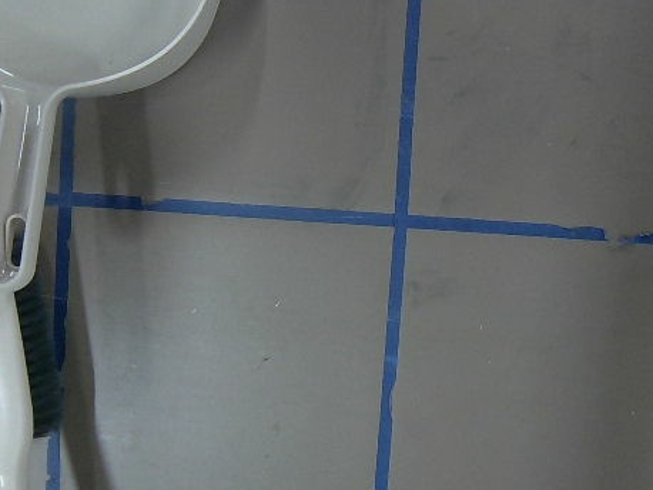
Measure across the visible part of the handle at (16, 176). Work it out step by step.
True size ~ 12.2 cm
Endpoints: (2, 288), (28, 94)
Apparent size = sqrt((28 - 2)**2 + (288 - 94)**2) = 196 px
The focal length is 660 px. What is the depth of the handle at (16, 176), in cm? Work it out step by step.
Depth = focal length * true size / apparent size = 660 * 12.2 / 196 = 41.1 cm
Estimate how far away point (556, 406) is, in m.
0.501
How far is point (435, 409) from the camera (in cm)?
49.9
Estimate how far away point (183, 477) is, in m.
0.496
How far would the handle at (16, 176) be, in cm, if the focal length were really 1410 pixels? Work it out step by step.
Depth = focal length * true size / apparent size = 1410 * 12.2 / 196 = 87.8 cm
